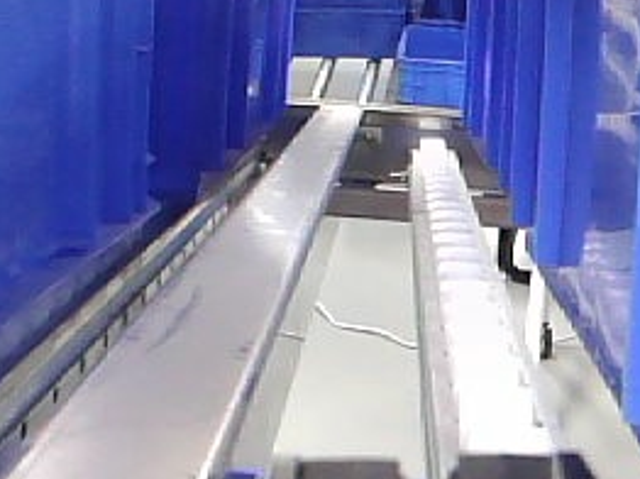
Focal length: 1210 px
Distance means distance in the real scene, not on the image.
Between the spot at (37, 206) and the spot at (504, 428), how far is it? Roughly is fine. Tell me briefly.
Somewhere around 194 mm.
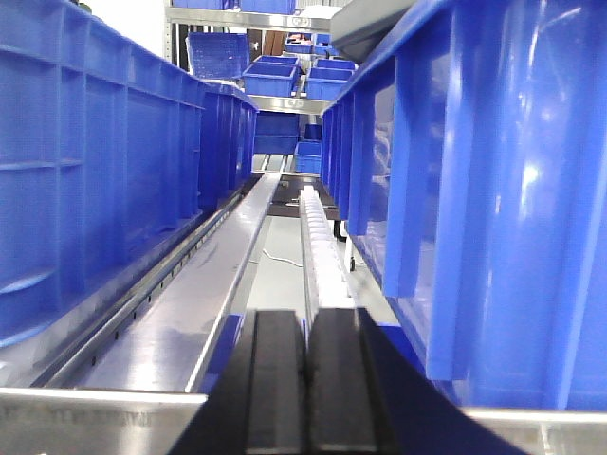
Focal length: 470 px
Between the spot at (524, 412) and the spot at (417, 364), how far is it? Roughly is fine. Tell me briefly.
Somewhere around 91 mm.
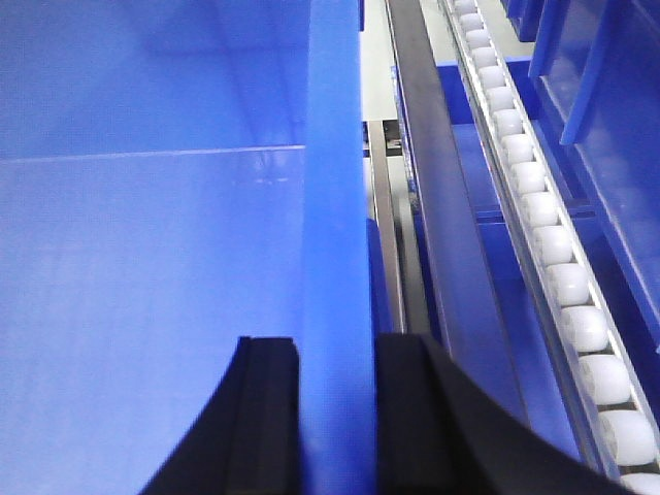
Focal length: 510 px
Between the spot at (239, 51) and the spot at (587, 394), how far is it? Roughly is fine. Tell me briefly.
Somewhere around 289 mm.
